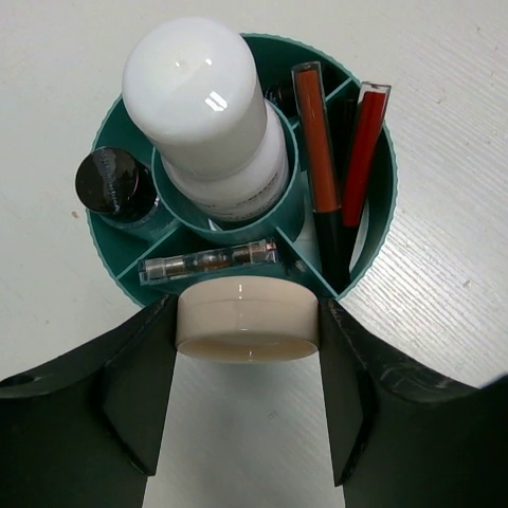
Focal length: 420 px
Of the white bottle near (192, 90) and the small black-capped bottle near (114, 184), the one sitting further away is the small black-capped bottle.
